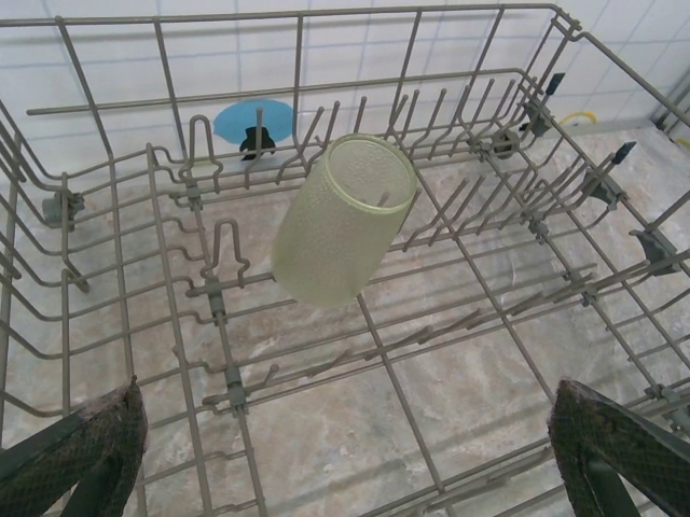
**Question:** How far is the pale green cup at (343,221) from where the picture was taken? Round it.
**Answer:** 9 in.

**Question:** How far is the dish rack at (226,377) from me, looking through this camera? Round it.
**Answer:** 11 in.

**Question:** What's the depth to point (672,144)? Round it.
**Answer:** 23 in.

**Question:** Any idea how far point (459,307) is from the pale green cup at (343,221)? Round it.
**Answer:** 8 in.

